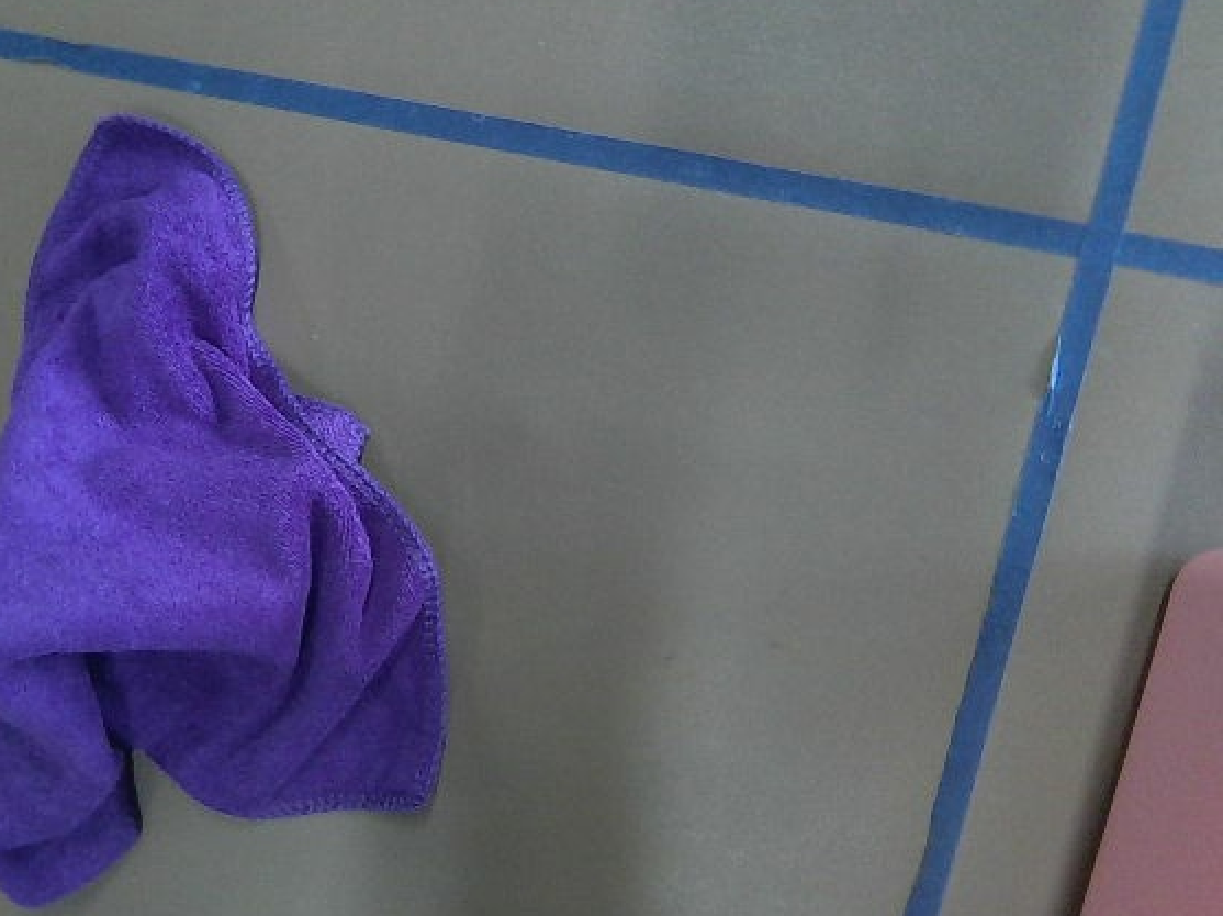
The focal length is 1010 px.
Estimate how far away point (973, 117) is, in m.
0.298
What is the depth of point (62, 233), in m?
0.343
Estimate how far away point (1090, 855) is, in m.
0.303
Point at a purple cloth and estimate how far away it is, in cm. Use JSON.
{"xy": [200, 591], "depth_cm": 28.3}
